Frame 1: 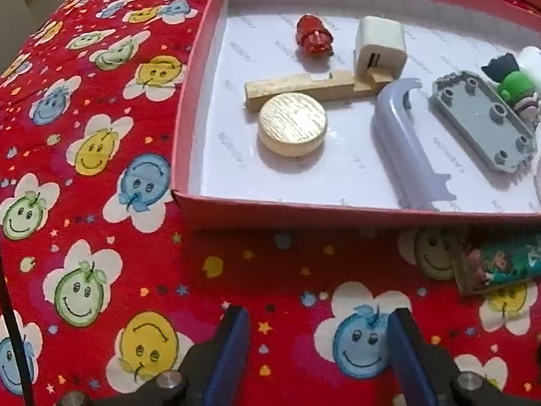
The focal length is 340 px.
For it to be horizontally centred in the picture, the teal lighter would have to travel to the left.
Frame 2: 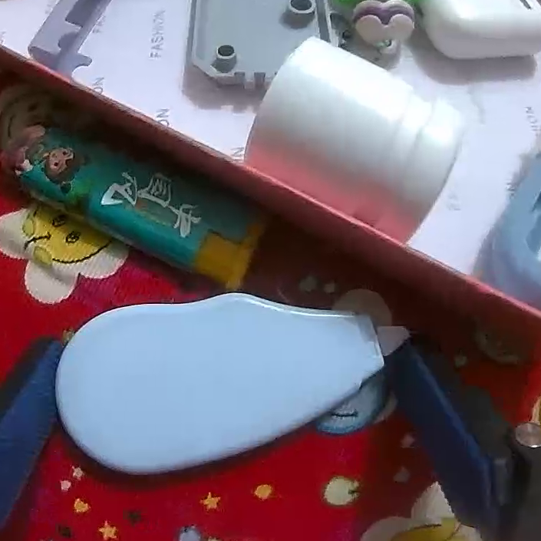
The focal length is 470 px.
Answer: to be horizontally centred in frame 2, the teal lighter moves right.
